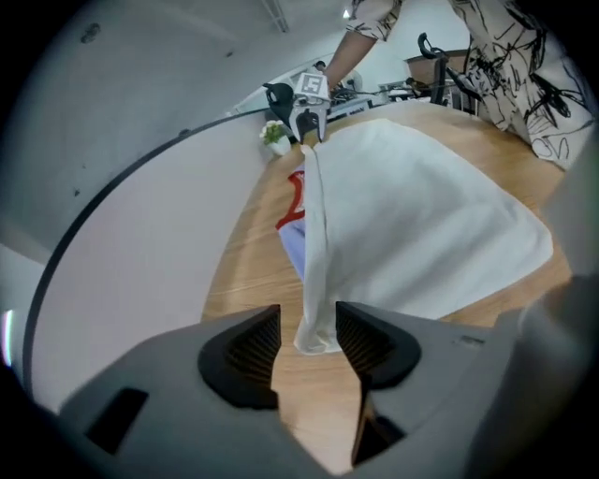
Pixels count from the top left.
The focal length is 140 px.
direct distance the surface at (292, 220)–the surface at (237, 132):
46.0 centimeters.
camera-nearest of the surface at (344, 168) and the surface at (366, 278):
The surface at (366, 278).
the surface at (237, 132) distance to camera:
41.5 centimeters.
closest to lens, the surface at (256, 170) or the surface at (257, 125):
The surface at (256, 170).
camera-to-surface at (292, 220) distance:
22.2 centimeters.
